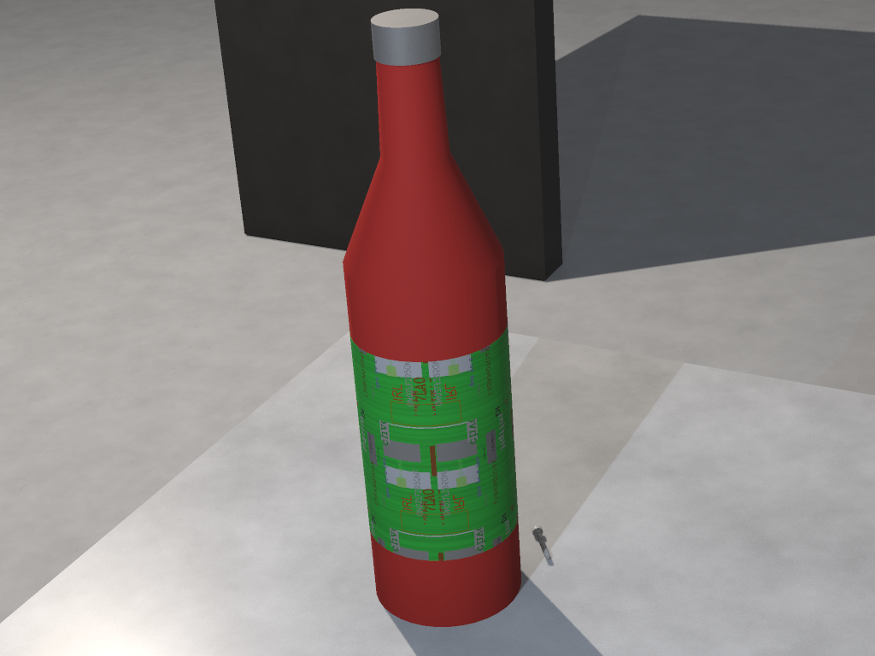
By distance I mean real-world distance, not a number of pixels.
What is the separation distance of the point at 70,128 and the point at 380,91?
2.83m

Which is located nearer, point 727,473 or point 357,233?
point 357,233

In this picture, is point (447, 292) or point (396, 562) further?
point (396, 562)

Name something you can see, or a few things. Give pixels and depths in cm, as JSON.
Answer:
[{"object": "bolt", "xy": [538, 534], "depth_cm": 88.0}]

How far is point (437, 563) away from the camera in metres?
0.80

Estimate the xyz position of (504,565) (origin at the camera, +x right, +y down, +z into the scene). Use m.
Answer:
(0.034, 0.119, 0.819)

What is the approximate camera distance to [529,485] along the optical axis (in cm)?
93.2

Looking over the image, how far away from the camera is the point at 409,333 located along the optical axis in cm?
74.6

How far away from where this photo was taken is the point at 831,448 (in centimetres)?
94.6

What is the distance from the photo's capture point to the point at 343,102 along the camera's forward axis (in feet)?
8.63

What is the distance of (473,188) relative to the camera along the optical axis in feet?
8.48

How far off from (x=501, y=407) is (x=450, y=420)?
3.0cm

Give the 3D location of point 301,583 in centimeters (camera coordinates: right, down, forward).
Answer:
(-7.2, 13.5, 86.1)

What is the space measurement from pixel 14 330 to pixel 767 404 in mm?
1794

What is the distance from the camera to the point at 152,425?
226.3cm

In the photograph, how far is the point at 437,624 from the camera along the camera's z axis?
32.22 inches

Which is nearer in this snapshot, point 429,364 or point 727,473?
point 429,364

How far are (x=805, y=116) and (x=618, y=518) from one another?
8.013 ft
